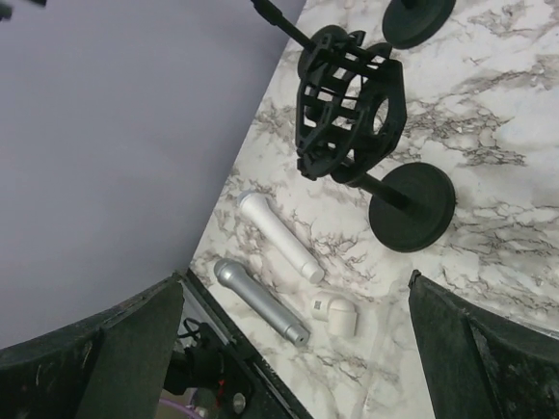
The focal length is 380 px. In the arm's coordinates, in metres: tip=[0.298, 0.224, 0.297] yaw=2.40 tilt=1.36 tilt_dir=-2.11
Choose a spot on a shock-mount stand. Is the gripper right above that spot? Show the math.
Shock-mount stand: at (348, 81)
Where the gripper would land: (523, 342)
Offset right in the picture ≈ -0.033 m
Offset up in the picture ≈ 0.195 m
Picture right, in the arm's axes = (cos(yaw), sin(yaw)) = (cos(2.40), sin(2.40)) = (-0.737, 0.675)
Picture up, in the arm's axes = (-sin(yaw), cos(yaw)) = (-0.675, -0.737)
Move = offset right * picture right + offset up * picture up = -0.033 * (-0.737, 0.675) + 0.195 * (-0.675, -0.737) = (-0.107, -0.166) m
New position = tip + move = (0.298, 0.224) + (-0.107, -0.166) = (0.191, 0.058) m
Length of the move = sqrt((-0.107)^2 + (-0.166)^2) = 0.197 m
Lined up (within 0.02 m)? 0.197 >= 0.02, so no
